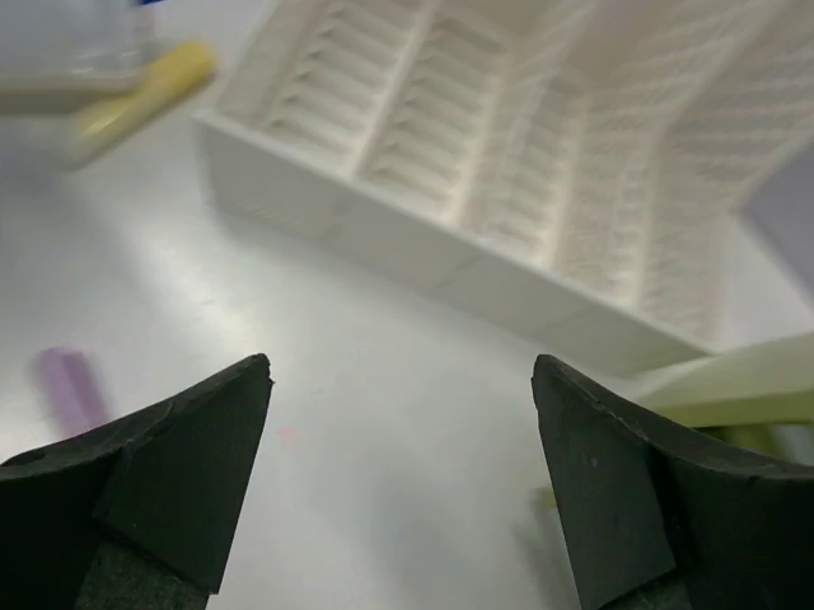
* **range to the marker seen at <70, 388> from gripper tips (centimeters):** 21.8
